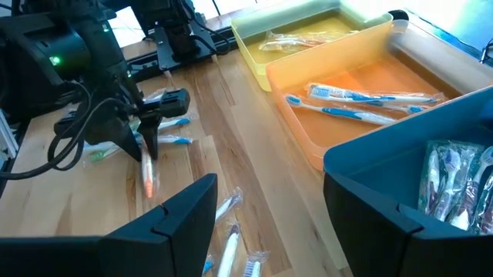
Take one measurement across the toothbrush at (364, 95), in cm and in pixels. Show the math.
True size ≈ 18.1 cm
Endpoints: (309, 91), (434, 102)
Apparent size = √((434 − 309)² + (102 − 91)²) = 125 px
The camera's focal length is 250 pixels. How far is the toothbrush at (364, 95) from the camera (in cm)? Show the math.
Distance = focal length × true size / apparent size = 250 × 18.1 / 125 = 36.2 cm
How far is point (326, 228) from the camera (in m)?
0.28
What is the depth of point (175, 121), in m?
0.43
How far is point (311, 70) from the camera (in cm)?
42.7
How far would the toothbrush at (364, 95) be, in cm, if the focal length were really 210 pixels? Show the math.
Distance = focal length × true size / apparent size = 210 × 18.1 / 125 = 30.4 cm
